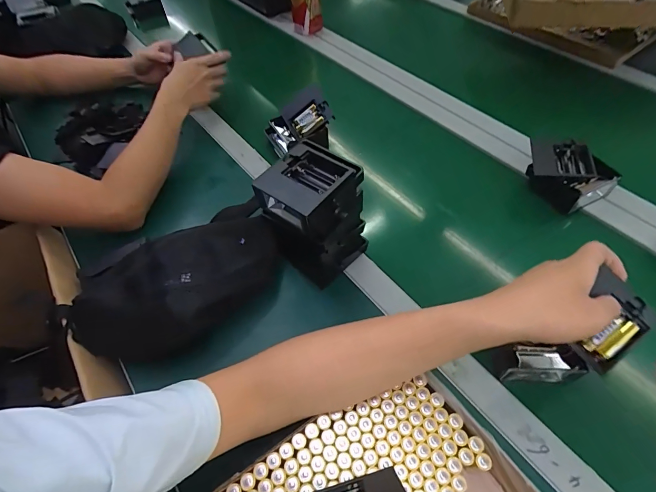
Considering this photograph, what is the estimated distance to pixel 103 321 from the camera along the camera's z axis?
44.4 cm

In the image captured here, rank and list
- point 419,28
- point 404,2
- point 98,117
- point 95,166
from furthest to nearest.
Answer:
1. point 419,28
2. point 404,2
3. point 98,117
4. point 95,166

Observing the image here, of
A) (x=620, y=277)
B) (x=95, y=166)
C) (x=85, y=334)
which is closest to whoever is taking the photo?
(x=620, y=277)

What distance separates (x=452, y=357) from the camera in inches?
13.25

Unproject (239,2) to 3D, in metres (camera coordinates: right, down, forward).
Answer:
(-0.310, -0.855, 1.304)

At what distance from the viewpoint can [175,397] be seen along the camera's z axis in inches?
12.05

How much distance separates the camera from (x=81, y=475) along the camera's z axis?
9.08 inches

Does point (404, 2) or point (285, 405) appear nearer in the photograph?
point (285, 405)

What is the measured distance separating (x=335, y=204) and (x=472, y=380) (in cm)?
25.7

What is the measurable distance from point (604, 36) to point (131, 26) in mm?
1471

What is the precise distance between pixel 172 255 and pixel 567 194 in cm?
55.7

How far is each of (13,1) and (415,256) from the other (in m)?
1.608

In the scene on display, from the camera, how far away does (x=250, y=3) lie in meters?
1.231

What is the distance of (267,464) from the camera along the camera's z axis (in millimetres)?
340

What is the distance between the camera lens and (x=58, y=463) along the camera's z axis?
8.93 inches

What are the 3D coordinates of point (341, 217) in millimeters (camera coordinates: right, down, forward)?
(15, -32, 408)

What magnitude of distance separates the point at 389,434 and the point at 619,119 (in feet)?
3.122

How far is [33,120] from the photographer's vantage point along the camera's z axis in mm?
904

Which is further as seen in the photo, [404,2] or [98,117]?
[404,2]

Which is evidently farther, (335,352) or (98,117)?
(98,117)

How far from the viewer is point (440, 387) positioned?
0.370m

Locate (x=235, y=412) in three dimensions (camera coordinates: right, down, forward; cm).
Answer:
(-8.6, 15.6, 33.9)

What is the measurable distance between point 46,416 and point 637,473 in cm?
55.2
